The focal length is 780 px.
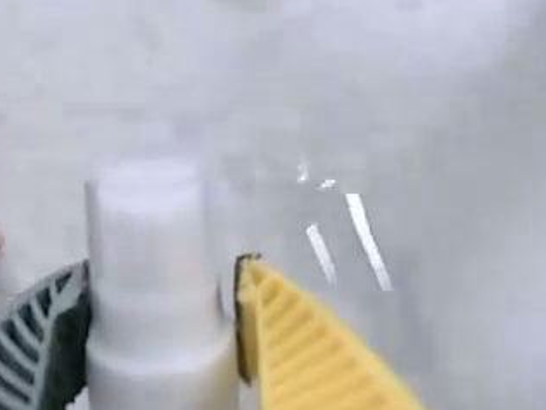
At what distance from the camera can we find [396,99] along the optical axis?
0.948ft

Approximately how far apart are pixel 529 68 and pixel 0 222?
0.654ft

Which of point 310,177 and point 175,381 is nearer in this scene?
point 175,381

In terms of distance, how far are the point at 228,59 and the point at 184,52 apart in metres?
0.018

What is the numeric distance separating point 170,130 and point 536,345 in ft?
0.466

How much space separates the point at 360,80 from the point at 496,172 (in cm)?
5.7

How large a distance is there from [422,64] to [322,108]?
0.040 metres

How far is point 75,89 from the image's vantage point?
291mm

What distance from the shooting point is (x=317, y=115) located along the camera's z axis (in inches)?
11.31

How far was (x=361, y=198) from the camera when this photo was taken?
279 mm

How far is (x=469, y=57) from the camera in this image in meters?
0.294

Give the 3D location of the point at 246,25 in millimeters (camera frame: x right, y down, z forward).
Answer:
(-10, -69, 298)

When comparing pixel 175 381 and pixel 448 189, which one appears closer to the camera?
pixel 175 381

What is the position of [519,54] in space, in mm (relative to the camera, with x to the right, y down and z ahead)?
(88, -55, 294)

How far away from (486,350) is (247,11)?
0.148m

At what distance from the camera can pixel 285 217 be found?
277 mm

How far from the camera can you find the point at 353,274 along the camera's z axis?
27.1 cm

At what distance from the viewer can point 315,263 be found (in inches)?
10.71

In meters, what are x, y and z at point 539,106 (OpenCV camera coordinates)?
(0.093, -0.035, 0.288)

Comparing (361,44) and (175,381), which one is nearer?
(175,381)

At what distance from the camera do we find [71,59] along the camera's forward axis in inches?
11.61
